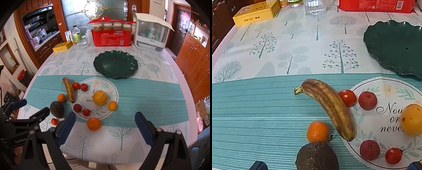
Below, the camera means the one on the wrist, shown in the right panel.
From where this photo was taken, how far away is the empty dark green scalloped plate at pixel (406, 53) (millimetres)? I'd estimate 392 mm.
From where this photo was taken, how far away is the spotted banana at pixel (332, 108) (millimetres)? Depth: 278 mm.
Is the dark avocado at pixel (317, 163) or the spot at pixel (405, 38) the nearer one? Closer: the dark avocado at pixel (317, 163)
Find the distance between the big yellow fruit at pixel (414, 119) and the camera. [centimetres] Roughly 23.4 cm.
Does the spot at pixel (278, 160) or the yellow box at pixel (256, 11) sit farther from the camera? The yellow box at pixel (256, 11) sits farther back.
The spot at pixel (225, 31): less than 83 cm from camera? no
